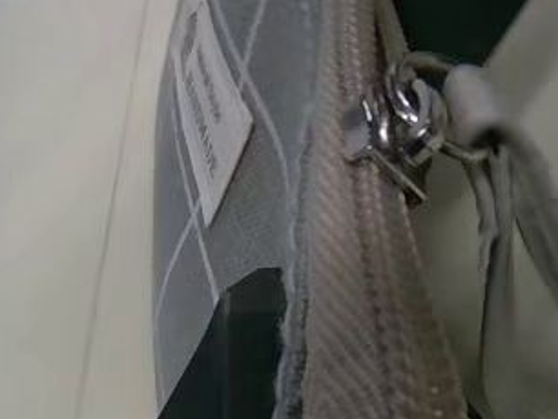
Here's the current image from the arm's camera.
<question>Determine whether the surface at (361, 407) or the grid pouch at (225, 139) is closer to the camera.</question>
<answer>The surface at (361, 407) is in front.</answer>
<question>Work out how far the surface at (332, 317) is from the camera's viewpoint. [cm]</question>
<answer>It's roughly 6.1 centimeters from the lens.</answer>
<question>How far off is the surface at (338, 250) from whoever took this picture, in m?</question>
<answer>0.064 meters or so.</answer>
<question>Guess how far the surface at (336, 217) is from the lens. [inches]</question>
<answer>Close to 2.6 inches.</answer>
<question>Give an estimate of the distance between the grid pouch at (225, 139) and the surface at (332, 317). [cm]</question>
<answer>Straight line: 6.2 centimeters.</answer>
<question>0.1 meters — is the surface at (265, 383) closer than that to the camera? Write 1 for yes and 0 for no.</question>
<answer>1</answer>
